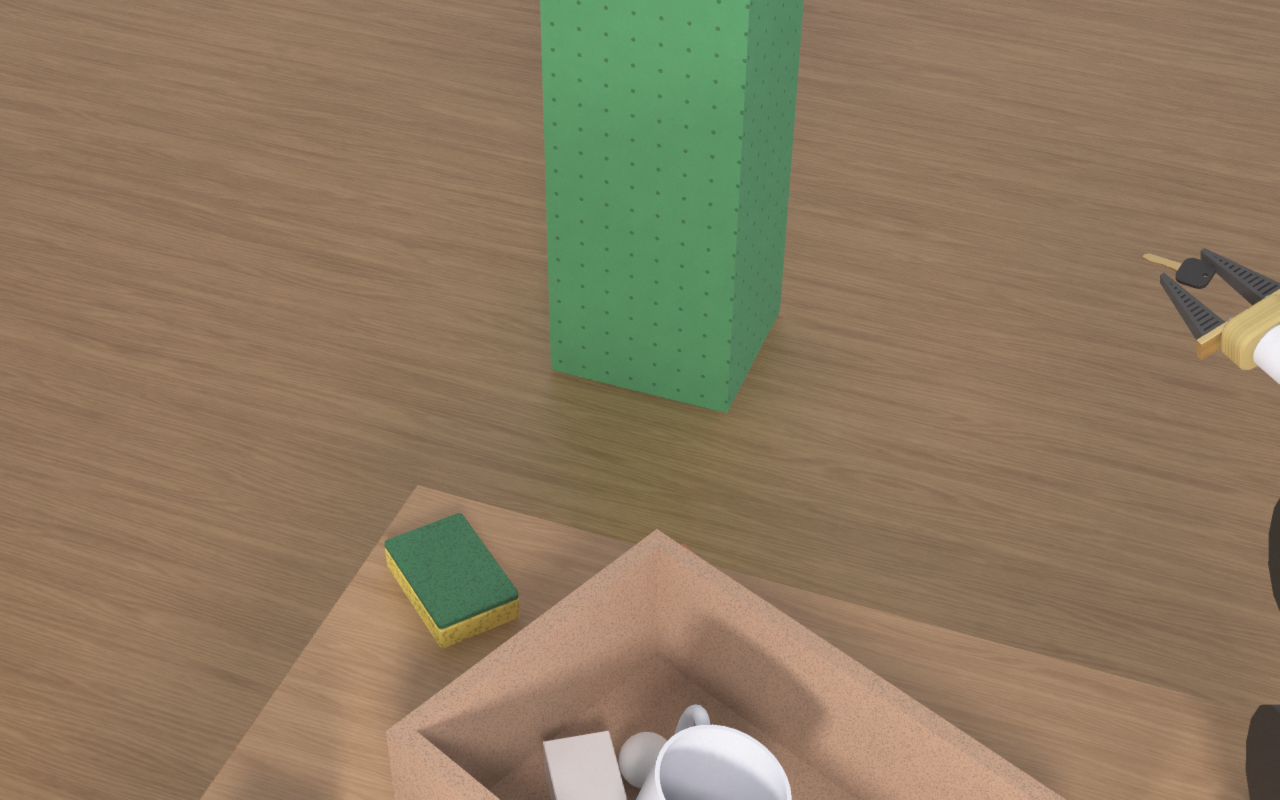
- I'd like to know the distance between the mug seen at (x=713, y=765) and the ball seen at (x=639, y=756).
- 0.08 m
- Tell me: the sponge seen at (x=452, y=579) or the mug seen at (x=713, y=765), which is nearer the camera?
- the mug
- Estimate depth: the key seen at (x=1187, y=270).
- 1.41 m
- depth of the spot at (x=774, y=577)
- 2.42 m
